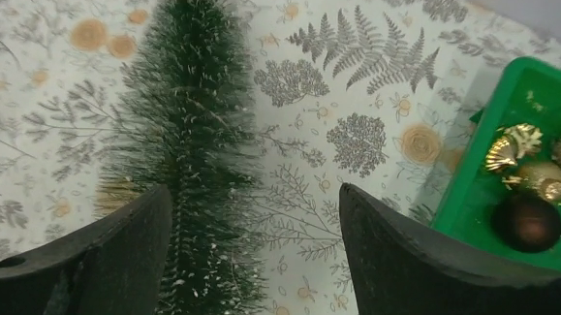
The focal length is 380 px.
Q1. Quick question: the tree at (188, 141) or the brown faceted ball, which is closer to the gripper's fingertips?
A1. tree

Q2. For the tree to end up at the green tray at (528, 96), does it shift right or left?
A2. right

Q3. What vertical direction in the picture is the brown faceted ball from the green tray at (528, 96), up or down?
A3. down

